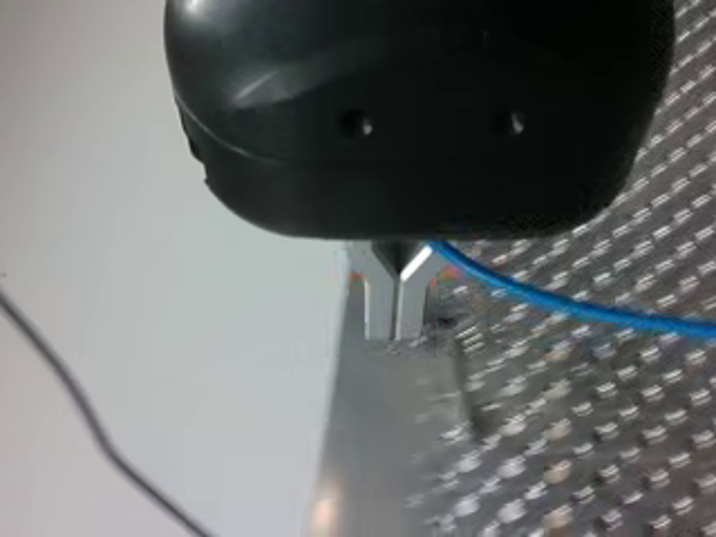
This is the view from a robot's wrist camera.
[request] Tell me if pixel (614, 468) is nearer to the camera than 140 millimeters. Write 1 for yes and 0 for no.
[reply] 0
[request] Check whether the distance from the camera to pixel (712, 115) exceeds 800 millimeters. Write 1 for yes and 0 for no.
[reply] 0
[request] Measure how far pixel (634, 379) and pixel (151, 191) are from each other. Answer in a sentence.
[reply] A string stretched from pixel (634, 379) to pixel (151, 191) would measure 314 millimeters.
